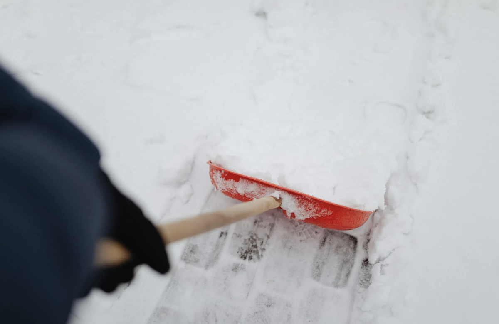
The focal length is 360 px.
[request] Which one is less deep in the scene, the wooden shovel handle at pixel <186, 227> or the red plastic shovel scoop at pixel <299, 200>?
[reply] the wooden shovel handle
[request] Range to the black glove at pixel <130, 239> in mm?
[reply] 547 mm
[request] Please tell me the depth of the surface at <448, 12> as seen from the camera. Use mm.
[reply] 1473 mm
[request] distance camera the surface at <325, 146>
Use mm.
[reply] 1181 mm
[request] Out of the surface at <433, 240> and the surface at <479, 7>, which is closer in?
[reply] the surface at <433, 240>
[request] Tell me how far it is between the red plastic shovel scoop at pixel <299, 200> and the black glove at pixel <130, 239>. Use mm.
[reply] 569 mm
